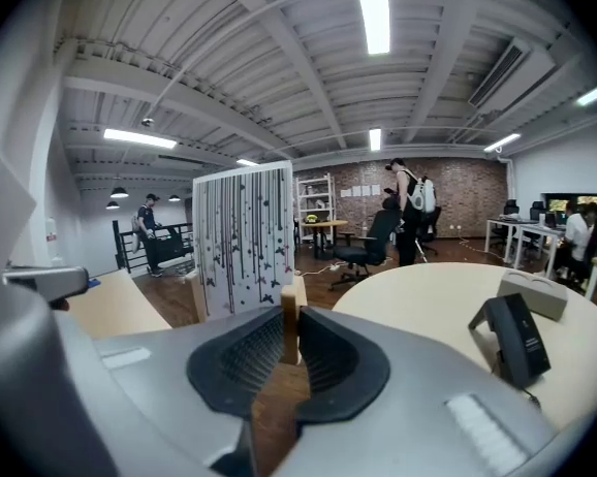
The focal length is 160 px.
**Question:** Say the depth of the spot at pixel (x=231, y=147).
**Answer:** 11.9 ft

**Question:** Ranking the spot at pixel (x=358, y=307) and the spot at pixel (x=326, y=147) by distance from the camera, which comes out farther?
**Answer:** The spot at pixel (x=326, y=147)

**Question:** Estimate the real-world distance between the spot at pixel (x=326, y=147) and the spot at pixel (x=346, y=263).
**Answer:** 11.4 ft

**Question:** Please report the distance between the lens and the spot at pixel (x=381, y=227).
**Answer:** 5.6 ft

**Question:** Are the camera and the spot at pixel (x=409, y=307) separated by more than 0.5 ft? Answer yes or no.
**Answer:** Yes

